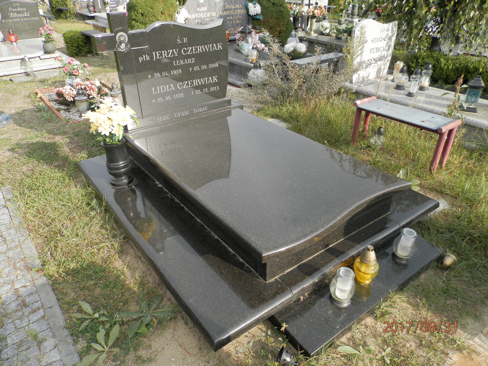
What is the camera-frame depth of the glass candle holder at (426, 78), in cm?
359.6
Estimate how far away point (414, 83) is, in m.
3.376
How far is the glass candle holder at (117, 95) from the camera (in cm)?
442.0
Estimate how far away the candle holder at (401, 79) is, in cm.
367.7
